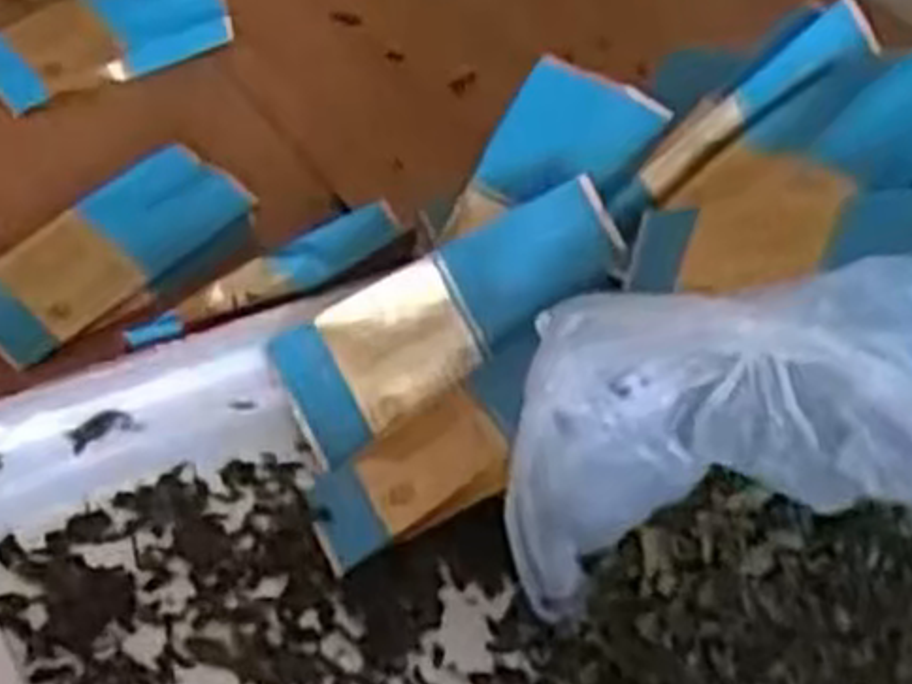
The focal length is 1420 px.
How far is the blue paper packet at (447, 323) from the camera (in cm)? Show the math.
Edges: (292, 412), (611, 215)
True size ≈ 13.1 cm
Apparent size = √((611 − 292)² + (412 − 215)²) = 375 px
Depth = focal length × true size ÷ apparent size = 1420 × 13.1 ÷ 375 = 49.6 cm
